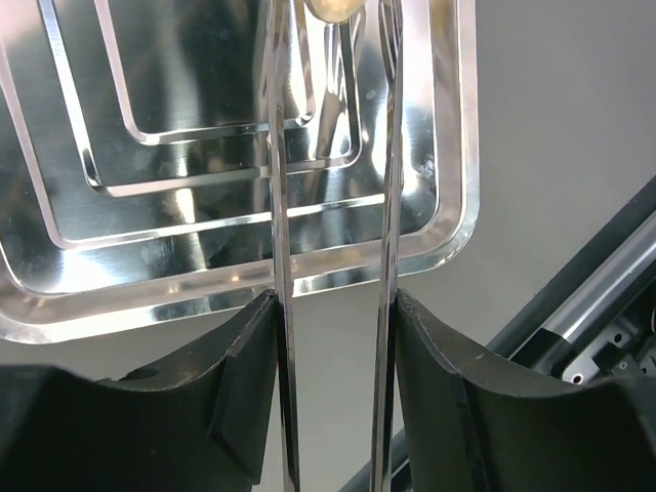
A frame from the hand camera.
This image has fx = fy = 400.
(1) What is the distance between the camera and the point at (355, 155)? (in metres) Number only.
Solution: 0.210
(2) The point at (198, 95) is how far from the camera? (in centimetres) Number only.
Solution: 18.6
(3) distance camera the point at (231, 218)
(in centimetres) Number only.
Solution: 20.2
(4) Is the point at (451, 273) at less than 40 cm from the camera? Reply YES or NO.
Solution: YES
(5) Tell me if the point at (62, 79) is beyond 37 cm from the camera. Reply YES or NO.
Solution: NO
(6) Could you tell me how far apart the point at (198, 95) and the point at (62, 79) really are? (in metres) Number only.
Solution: 0.057
